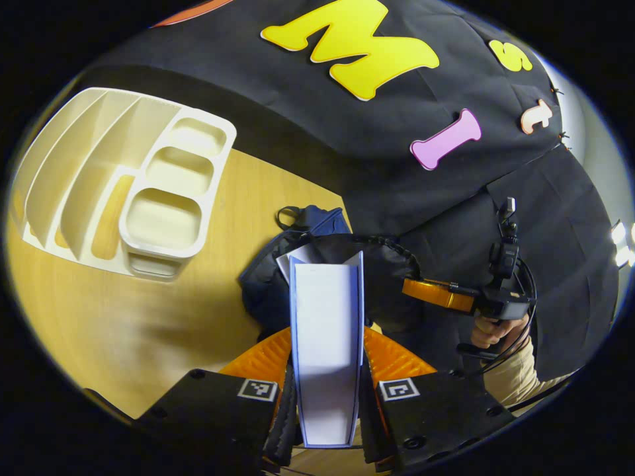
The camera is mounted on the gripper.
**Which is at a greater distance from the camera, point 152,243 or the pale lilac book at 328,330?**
Probably point 152,243.

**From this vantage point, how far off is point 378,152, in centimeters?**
Looks like 54.2 cm.

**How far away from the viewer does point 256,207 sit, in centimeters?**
It's 47.3 cm away.

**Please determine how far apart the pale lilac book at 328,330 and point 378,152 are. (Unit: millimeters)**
Estimated: 580 mm.

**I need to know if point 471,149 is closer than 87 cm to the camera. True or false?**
true

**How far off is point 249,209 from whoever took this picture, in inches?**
17.9 in from the camera.

